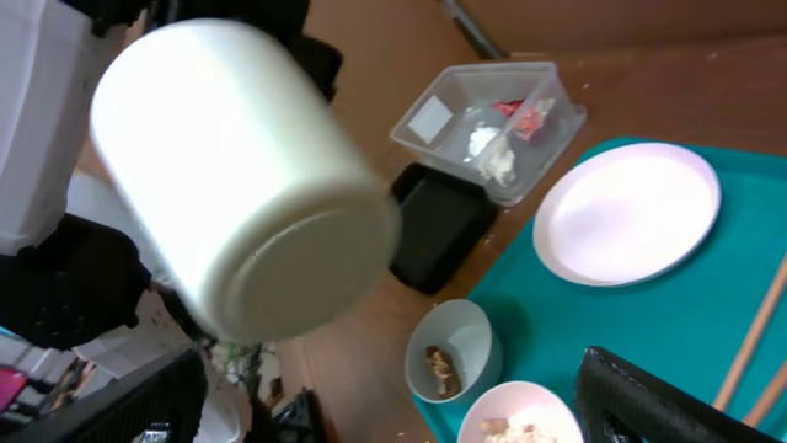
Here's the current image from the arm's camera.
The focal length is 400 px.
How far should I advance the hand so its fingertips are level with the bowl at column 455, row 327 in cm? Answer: 32.6 cm
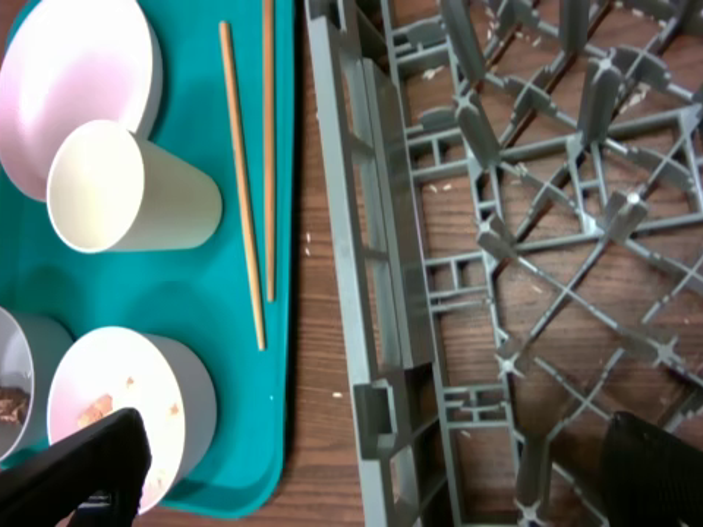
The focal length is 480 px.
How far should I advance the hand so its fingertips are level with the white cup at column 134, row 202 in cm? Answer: 17.5 cm
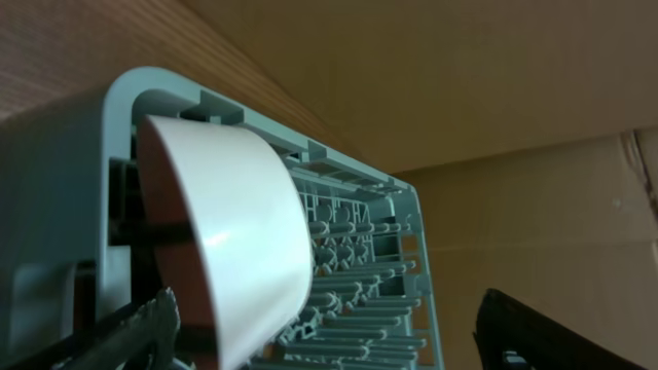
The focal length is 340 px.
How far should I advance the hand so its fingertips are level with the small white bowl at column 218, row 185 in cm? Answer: 2.6 cm
